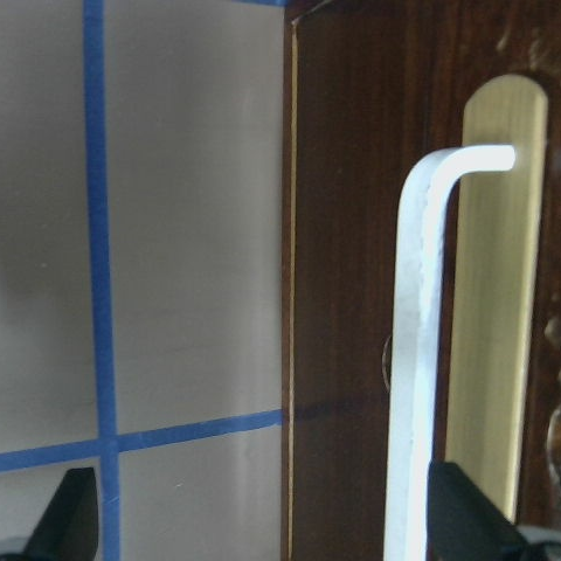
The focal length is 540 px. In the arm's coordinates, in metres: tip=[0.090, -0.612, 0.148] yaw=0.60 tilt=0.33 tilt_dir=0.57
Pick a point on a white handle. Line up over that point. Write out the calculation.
White handle: pixel (418, 265)
Going straight down, the gripper lands at: (154, 359)
Error right in the picture ≈ 0.048 m
Error up in the picture ≈ 0.061 m
Picture right, in the arm's axes = (cos(yaw), sin(yaw)) = (cos(0.60), sin(0.60)) = (0.825, 0.565)
Picture up, in the arm's axes = (-sin(yaw), cos(yaw)) = (-0.565, 0.825)
Move = error right × picture right + error up × picture up = 0.048 × (0.825, 0.565) + 0.061 × (-0.565, 0.825) = (0.005, 0.077) m
New position = tip + move = (0.090, -0.612) + (0.005, 0.077) = (0.095, -0.535) m
Distance to move = √(0.005² + 0.077²) = 0.077 m
Lined up already (within 0.02 m)? 0.077 ≥ 0.02, so no
